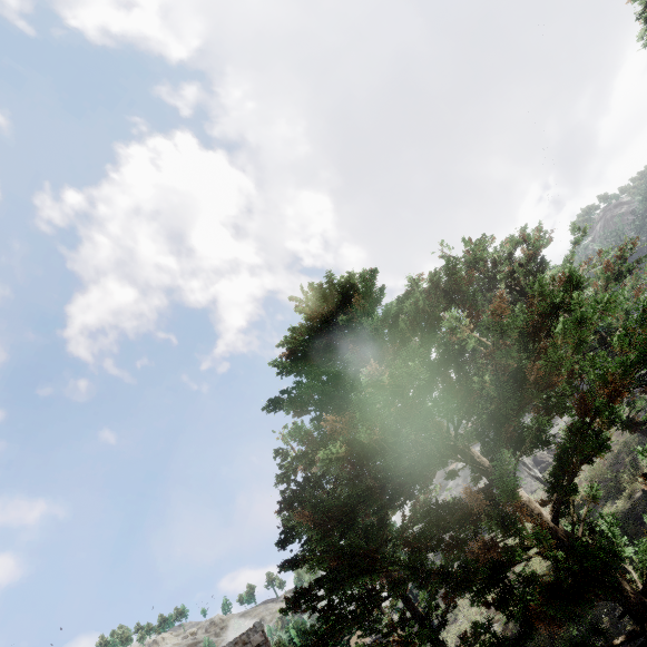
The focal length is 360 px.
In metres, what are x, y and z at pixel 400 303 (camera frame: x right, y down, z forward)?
(1.39, -0.36, 6.39)

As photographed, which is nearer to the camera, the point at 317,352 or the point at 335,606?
the point at 317,352

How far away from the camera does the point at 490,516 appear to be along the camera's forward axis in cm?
295

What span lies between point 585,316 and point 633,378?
181 cm

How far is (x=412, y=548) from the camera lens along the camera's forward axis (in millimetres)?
6143

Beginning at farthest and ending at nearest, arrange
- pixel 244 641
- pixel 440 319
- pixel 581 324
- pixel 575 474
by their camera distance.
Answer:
pixel 244 641 > pixel 440 319 > pixel 575 474 > pixel 581 324

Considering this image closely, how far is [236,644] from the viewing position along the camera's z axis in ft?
56.0

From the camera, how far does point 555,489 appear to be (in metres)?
4.06

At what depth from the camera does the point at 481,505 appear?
3.09 meters

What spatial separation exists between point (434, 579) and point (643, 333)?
4.01 m

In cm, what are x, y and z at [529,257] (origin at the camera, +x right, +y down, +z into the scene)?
(741, -236, 1267)

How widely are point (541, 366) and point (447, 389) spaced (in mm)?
1404

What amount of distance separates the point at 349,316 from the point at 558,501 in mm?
3553

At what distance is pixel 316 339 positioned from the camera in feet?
19.0

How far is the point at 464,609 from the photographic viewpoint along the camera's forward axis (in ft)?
77.6

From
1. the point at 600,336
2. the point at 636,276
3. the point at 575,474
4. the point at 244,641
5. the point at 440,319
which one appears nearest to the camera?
the point at 575,474

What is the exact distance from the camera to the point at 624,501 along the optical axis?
1625 cm

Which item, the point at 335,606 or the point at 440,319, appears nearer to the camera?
the point at 440,319

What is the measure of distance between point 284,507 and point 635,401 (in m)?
16.1

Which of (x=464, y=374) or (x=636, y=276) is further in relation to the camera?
(x=636, y=276)

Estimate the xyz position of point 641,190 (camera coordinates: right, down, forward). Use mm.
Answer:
(44345, -18439, 48905)

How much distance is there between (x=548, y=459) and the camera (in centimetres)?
3842

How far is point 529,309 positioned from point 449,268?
1317 millimetres
